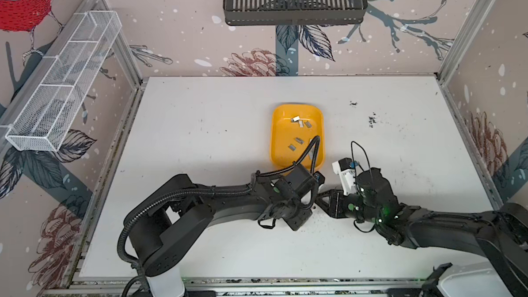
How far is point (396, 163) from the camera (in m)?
1.00
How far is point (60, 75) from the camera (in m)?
0.80
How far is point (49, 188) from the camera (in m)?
0.81
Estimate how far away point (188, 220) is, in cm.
46.6
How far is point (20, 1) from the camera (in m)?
0.73
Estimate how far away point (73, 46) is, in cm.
84.7
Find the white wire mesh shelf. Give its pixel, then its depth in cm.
(64, 77), 80.6 cm
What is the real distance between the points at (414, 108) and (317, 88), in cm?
34.9
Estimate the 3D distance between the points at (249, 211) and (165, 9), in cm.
75.9
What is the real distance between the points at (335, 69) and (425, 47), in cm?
33.2
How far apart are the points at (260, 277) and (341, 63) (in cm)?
78.0
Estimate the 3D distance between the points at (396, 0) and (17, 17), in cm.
103.5
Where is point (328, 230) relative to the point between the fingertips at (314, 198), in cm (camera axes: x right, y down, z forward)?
3.7, 8.7, -0.1
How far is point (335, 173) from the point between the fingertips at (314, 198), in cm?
9.8
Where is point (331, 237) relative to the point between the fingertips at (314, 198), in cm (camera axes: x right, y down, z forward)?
4.4, 10.2, -1.0
